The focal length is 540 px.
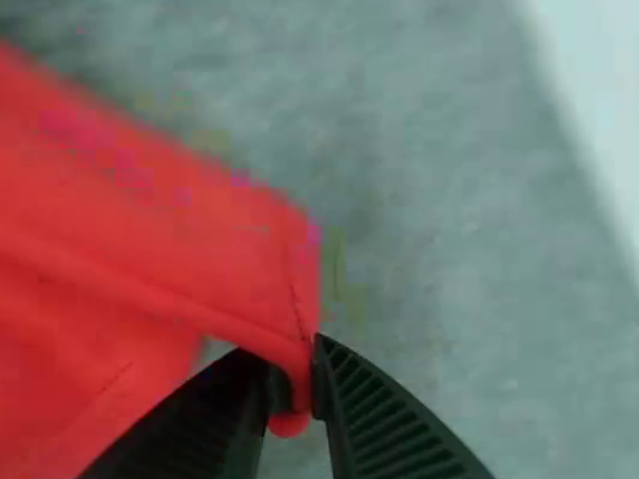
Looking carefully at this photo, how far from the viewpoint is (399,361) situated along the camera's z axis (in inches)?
9.87

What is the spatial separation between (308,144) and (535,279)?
6.47 inches

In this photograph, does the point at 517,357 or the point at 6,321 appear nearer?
the point at 6,321

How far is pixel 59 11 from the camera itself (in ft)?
0.54

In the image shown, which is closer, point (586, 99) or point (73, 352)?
point (73, 352)

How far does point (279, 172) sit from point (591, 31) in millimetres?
181

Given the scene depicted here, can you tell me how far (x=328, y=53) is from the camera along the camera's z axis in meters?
0.22

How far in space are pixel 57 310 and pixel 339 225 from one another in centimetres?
11.0

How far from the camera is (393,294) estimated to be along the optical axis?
0.24 meters

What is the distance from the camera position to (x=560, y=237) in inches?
12.21

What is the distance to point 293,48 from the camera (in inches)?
8.16

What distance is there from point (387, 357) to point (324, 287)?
5.0 centimetres

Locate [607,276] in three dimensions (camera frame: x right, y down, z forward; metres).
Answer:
(0.183, 0.024, 0.340)

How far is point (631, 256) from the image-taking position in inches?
13.76

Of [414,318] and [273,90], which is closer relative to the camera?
[273,90]

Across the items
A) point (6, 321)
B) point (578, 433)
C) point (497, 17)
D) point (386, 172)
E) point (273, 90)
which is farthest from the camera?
point (578, 433)

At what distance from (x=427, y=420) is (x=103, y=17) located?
0.15 meters

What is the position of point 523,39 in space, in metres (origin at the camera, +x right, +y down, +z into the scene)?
(0.106, -0.104, 0.279)

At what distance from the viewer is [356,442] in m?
0.09

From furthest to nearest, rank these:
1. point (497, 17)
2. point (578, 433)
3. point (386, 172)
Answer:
point (578, 433) > point (497, 17) > point (386, 172)

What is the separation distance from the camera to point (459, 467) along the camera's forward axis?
0.278 ft

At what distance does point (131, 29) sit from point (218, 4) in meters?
0.03

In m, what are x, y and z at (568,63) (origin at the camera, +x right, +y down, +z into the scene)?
(0.132, -0.094, 0.286)
